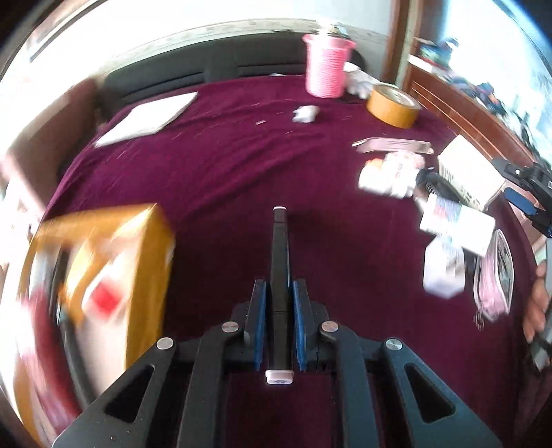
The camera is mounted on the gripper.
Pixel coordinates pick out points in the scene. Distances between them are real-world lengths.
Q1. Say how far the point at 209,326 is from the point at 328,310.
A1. Approx. 8.8 centimetres.

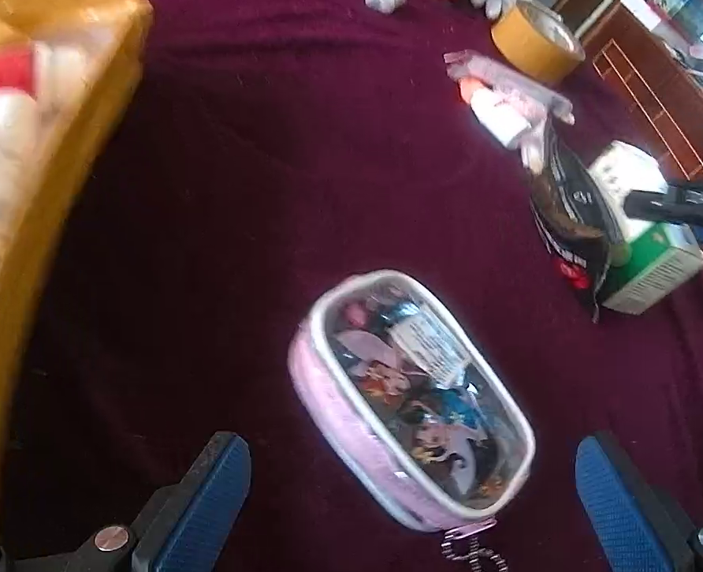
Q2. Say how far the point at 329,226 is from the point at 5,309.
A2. Approx. 14.7 centimetres.

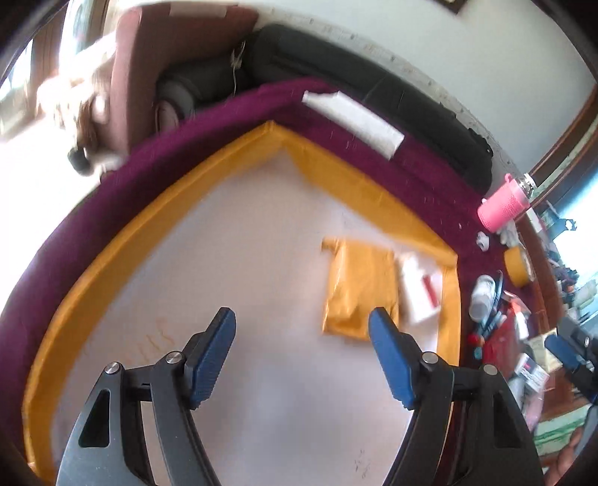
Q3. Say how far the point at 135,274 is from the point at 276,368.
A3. Approx. 9.9 centimetres.

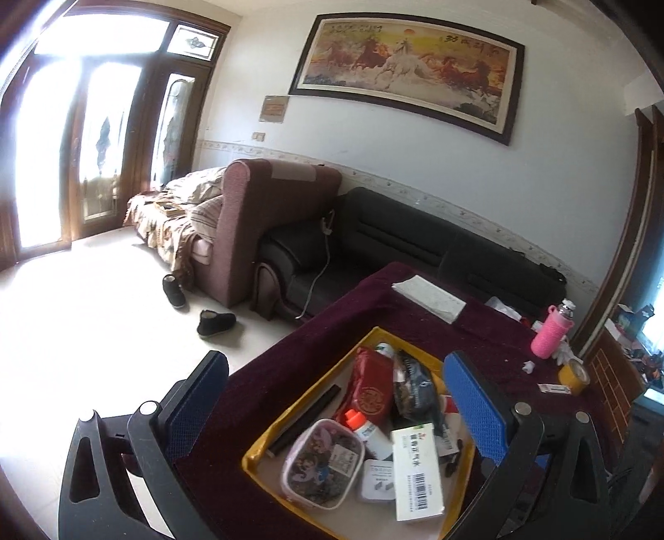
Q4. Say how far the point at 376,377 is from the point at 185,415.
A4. Approx. 27.5 centimetres.

